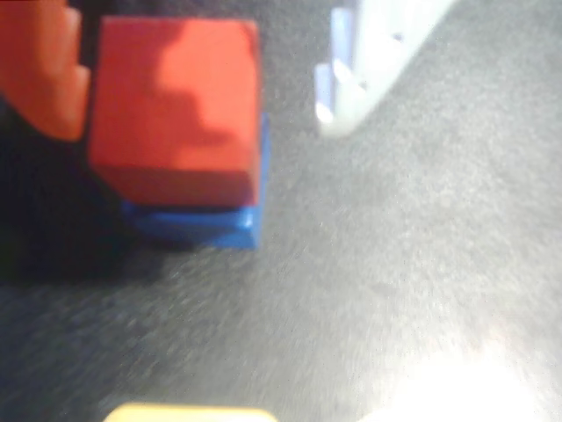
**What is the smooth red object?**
It is a red cube-shaped block.

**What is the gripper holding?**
The gripper isn't holding anything, though the red block is between its fingers.

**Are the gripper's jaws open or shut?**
The gripper's jaws are open.

**I need to know: is the surface at (186, 202) nearer the camera than the dark grey table at pixel (395, 290) is?**
yes

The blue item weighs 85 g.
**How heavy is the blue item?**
The blue item weighs 85 g.

